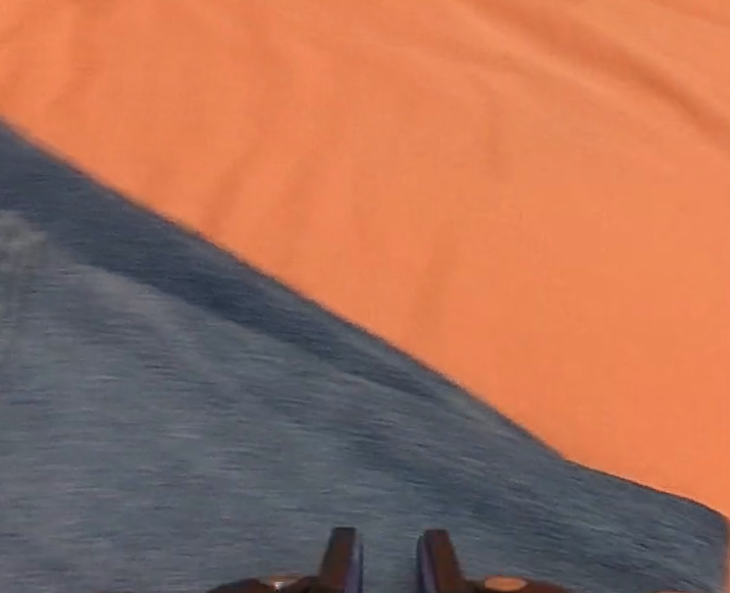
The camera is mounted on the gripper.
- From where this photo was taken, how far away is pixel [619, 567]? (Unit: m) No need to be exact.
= 0.15
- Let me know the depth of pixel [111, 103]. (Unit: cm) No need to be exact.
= 32
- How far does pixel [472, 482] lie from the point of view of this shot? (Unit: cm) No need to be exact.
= 17
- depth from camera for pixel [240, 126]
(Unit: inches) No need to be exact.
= 12
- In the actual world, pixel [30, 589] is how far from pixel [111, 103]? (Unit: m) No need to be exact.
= 0.23
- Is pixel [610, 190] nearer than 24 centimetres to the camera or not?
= No
